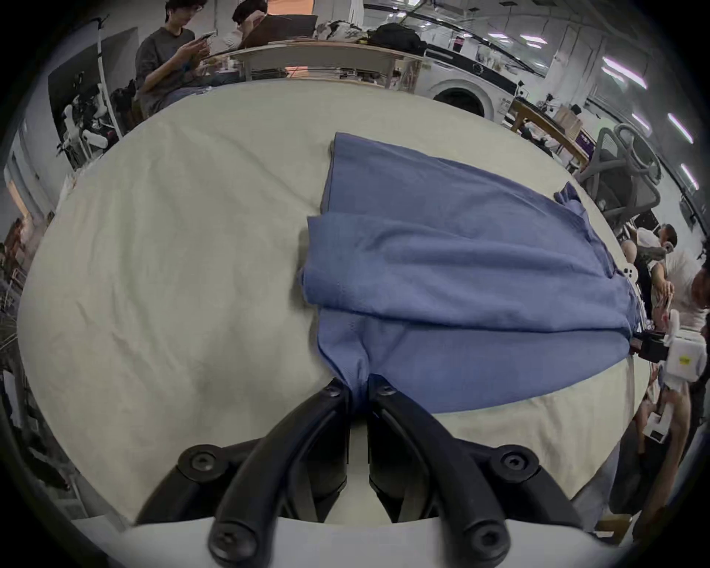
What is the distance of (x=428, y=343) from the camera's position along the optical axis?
0.123 metres

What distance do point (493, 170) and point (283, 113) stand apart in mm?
355

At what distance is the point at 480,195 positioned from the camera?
18.9 cm

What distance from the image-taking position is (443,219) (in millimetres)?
165

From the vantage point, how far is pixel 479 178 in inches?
8.08

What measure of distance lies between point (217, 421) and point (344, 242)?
0.142 metres

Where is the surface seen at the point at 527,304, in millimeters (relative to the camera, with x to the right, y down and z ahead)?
(145, 17, 138)

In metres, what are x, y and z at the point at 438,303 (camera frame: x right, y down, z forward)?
(0.053, 0.012, 0.126)

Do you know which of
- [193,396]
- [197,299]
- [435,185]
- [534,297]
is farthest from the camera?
[435,185]

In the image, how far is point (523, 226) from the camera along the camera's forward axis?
0.598 ft

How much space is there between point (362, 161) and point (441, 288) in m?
0.142

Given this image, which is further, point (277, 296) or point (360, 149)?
point (360, 149)

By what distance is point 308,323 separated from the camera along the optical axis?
0.126 metres

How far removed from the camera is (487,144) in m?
0.348

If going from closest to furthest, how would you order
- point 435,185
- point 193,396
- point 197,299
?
1. point 193,396
2. point 197,299
3. point 435,185

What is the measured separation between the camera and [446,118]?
0.390 m

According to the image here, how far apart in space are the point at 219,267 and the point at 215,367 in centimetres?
6.8

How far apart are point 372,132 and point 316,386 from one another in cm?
30.6

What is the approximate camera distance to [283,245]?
0.141m

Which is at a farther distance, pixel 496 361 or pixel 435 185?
pixel 435 185

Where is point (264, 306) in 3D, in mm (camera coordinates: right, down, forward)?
(-57, 14, 124)

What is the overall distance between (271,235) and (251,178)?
7.9 centimetres

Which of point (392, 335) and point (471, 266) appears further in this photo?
point (471, 266)
